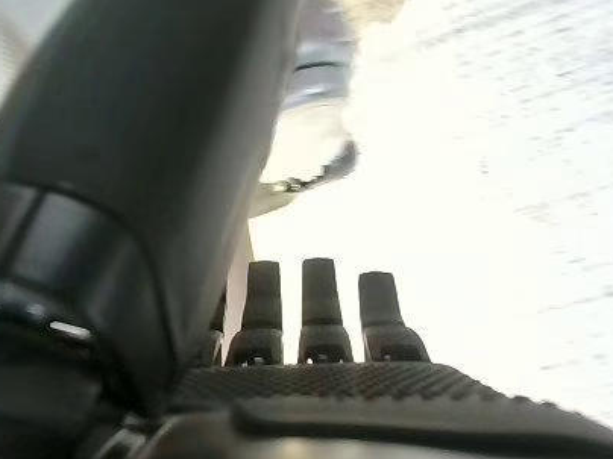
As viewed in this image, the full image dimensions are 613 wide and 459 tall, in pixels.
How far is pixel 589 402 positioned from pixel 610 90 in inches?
15.10

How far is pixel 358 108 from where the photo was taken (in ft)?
2.037

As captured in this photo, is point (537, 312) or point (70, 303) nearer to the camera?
point (70, 303)

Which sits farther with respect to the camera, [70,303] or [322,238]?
[322,238]

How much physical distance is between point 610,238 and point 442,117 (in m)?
0.250

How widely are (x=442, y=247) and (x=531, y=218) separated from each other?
110 millimetres

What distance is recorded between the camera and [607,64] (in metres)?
0.597

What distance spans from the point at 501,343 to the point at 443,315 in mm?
78

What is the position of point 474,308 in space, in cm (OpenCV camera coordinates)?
(21.4, 10.3, 61.9)

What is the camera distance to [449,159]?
0.614 metres

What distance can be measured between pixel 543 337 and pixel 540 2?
410 mm

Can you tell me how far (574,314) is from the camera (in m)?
0.610

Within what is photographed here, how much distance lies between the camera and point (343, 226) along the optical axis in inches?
24.70

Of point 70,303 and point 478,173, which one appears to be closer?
point 70,303

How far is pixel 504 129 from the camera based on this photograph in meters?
0.608

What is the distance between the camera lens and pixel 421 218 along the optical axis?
61.9 centimetres

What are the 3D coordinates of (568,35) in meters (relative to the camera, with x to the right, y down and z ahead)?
(0.309, -0.231, 0.599)

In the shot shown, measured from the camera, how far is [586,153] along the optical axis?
603 millimetres

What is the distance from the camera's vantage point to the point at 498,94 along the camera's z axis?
608mm

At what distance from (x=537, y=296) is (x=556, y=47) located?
303 millimetres

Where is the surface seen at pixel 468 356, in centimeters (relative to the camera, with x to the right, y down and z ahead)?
(20.8, 16.7, 62.2)
